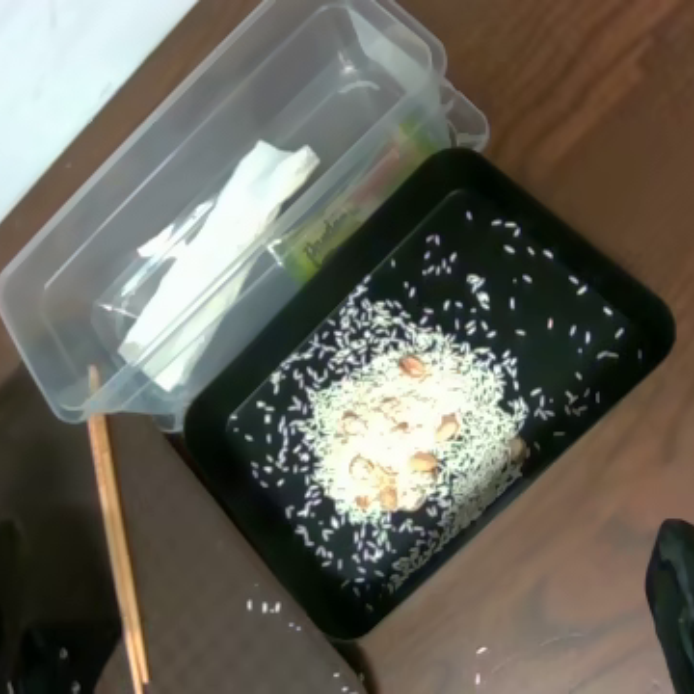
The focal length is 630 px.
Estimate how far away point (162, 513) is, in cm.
46.2
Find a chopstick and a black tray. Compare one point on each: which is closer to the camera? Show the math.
Chopstick: pixel (103, 434), depth ≈ 49.0 cm
Black tray: pixel (604, 315), depth ≈ 38.0 cm
Compare the depths: 38.0 < 49.0
Closer: black tray
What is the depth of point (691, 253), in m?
0.370
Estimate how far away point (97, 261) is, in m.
0.470
